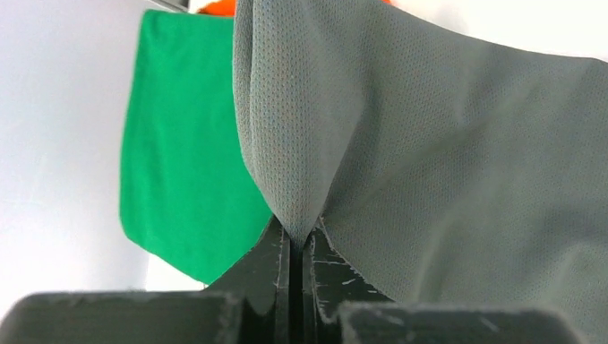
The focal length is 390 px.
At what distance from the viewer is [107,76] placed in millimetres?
423

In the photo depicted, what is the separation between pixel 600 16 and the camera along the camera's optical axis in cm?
19.8

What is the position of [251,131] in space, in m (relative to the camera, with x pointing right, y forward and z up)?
(-0.016, 0.116, 0.012)

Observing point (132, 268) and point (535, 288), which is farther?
point (132, 268)

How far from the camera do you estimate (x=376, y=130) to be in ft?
0.472

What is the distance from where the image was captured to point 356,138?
14.0 cm

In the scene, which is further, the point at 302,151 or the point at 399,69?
the point at 399,69

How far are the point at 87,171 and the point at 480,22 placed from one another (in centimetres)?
40.5

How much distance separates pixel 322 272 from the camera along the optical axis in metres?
0.089

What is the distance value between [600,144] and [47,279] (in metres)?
0.491

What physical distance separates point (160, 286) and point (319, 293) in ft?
1.253

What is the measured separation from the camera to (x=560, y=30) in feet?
0.681

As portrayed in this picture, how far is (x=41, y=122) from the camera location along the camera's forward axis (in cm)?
38.1

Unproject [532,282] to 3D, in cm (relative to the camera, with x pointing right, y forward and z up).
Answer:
(11.0, 18.7, -5.3)

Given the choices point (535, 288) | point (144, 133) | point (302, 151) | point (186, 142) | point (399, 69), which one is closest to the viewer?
point (302, 151)

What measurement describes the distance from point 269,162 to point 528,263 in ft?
0.491

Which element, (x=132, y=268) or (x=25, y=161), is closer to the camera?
(x=25, y=161)

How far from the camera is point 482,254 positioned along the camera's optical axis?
190mm

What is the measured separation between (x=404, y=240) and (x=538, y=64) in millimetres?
120

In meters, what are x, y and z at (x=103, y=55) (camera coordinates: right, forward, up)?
(-0.220, 0.417, 0.127)

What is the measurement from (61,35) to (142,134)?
0.466 feet

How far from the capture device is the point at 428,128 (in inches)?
6.08

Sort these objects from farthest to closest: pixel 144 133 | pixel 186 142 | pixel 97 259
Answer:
pixel 97 259
pixel 144 133
pixel 186 142
